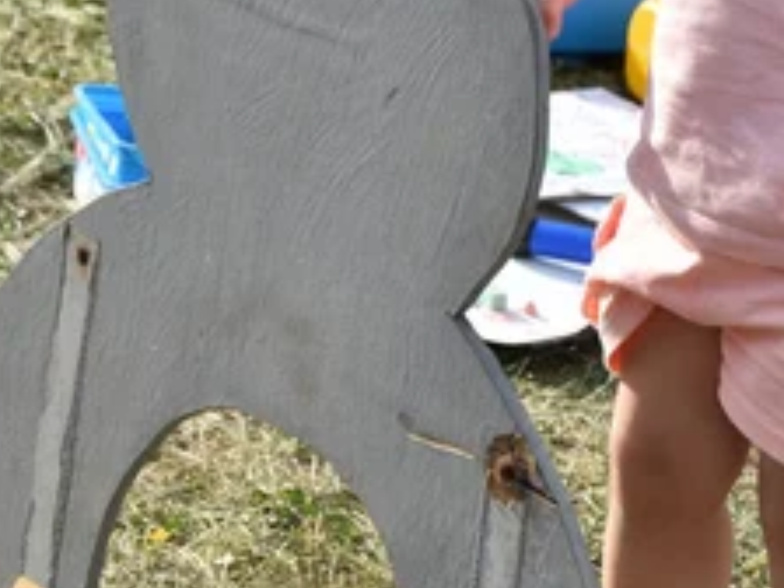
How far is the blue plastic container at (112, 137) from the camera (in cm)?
349.2
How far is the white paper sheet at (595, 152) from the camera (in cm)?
378.9
